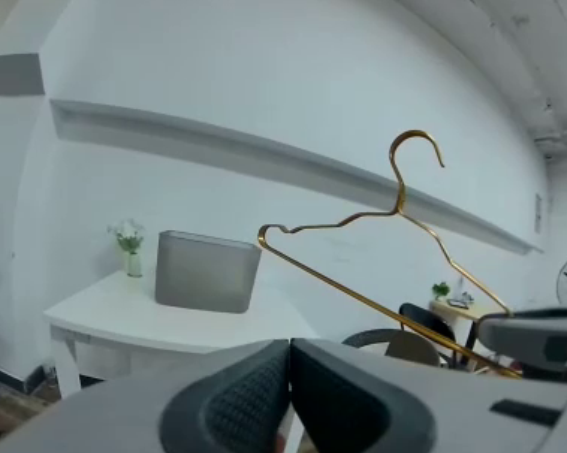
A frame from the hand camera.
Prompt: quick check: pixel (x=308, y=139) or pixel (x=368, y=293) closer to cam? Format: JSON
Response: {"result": "pixel (x=308, y=139)"}

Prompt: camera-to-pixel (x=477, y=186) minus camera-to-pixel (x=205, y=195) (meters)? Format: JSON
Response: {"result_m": 0.5}

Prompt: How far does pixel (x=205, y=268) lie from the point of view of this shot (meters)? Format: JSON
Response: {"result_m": 0.7}

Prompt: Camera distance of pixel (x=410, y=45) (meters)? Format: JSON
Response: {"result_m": 1.3}

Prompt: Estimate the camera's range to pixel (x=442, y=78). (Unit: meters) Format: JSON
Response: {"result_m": 1.4}

